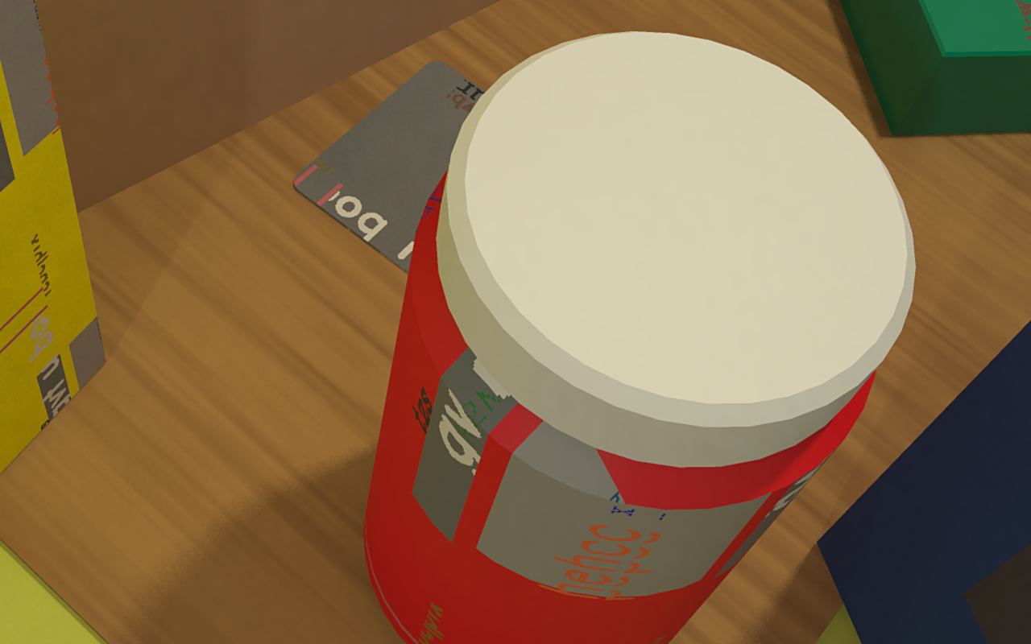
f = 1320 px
Input: How far from the point at (37, 630) is the point at (7, 152)?
[A] 0.095 meters
[B] 0.193 meters
Output: [A]
Input: Is the gap between the camera and the point at (150, 357) smaller than 0.17 meters?
[A] Yes
[B] No
Output: [B]
Input: Distance of the jar near (625, 340) from the lens?
[A] 0.153 meters
[B] 0.062 meters
[C] 0.098 meters
Output: [A]
Input: how far is the point at (745, 6) from the jar near (625, 340) in real life
[A] 0.115 meters
[B] 0.058 meters
[C] 0.227 meters
Output: [C]
Input: Verify: the point at (921, 468) has smaller depth from the camera than the point at (7, 152).
[A] Yes
[B] No
Output: [B]
Input: Who's farther from the camera here, the point at (745, 6) or the point at (37, 630)?
[A] the point at (745, 6)
[B] the point at (37, 630)
Output: [A]
